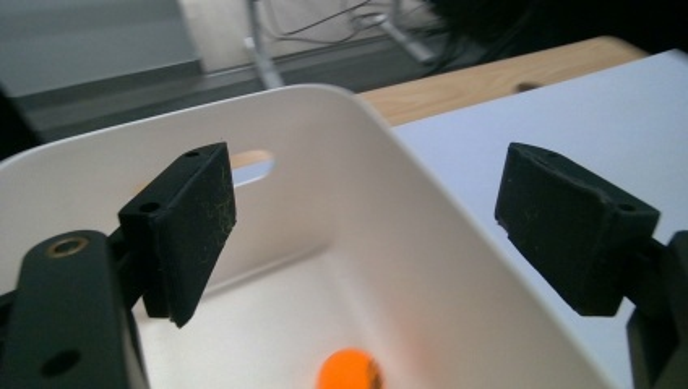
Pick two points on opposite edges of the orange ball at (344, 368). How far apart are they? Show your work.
Actual size ≈ 3.7 cm
Edges: (322, 368), (378, 368)
Size in pixels = 378 − 322 = 56 px
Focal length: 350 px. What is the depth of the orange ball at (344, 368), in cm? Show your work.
Depth = focal length × actual size ÷ size in pixels = 350 × 3.7 ÷ 56 = 23.1 cm
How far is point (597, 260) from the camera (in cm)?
7.2
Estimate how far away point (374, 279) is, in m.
0.248
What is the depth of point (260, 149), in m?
0.212
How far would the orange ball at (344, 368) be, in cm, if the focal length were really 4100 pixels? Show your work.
Depth = focal length × actual size ÷ size in pixels = 4100 × 3.7 ÷ 56 = 270.9 cm
